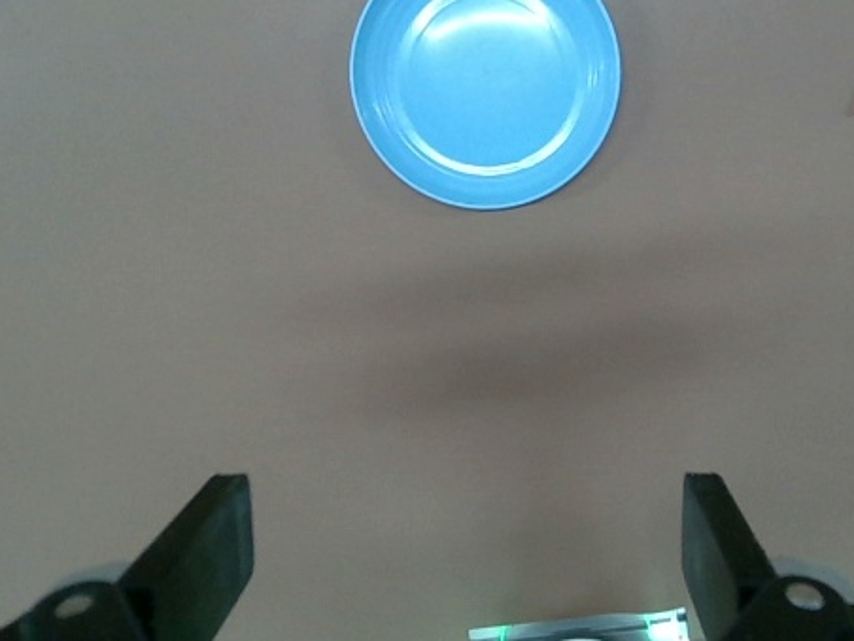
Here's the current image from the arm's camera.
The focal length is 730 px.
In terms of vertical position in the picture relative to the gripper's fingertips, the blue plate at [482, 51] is further up.
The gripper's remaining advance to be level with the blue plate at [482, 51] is 40 centimetres.
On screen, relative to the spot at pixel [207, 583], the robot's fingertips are higher.
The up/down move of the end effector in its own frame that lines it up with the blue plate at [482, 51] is 15 centimetres up.
